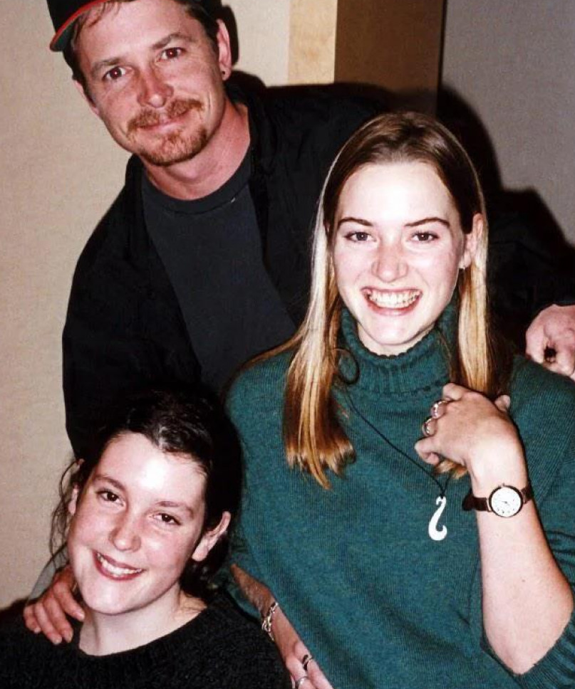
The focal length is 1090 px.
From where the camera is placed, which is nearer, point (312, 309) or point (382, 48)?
point (312, 309)

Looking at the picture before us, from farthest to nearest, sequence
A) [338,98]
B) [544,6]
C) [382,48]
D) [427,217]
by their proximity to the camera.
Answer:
[544,6] → [382,48] → [338,98] → [427,217]

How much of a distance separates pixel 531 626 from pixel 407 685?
19 cm

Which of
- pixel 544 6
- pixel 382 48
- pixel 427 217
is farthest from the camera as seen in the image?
pixel 544 6

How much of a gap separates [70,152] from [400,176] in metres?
1.02

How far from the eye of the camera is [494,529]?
128 centimetres

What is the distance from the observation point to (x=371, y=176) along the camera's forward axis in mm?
1414

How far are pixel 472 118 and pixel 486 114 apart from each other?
42 mm

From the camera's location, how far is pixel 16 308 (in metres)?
2.34

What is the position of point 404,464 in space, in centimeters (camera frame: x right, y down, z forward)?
(16, 16, 144)

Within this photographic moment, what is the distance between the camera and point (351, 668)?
1.42 m

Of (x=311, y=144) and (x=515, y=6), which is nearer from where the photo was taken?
(x=311, y=144)

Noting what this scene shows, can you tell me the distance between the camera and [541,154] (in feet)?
10.1

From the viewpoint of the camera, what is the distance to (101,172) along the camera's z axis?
2.20m

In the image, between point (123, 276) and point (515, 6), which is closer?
point (123, 276)

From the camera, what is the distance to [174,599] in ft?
4.95

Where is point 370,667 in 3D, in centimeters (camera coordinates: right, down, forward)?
(11, 42, 141)

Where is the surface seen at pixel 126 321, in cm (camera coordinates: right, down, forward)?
(-29, -4, 197)

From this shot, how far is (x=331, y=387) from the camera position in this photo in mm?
1512

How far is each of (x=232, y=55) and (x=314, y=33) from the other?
181 millimetres

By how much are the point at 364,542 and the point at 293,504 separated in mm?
118

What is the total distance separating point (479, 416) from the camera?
1329 mm

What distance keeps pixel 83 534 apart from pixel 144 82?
2.39 ft
